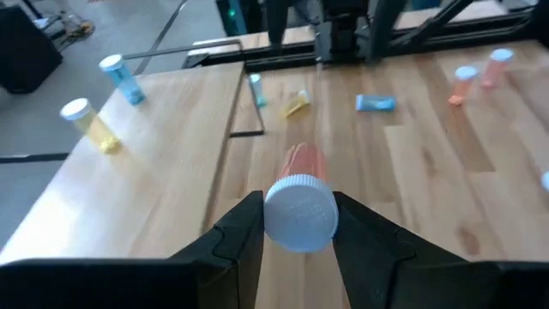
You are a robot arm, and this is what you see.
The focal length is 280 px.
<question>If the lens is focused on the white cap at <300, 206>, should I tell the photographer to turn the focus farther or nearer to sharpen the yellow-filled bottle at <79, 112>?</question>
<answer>farther</answer>
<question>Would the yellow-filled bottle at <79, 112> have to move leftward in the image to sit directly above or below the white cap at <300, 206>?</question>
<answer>no</answer>
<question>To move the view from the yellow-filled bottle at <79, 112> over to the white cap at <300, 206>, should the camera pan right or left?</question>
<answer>right</answer>
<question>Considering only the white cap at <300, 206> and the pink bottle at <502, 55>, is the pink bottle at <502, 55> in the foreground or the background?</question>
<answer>the background</answer>
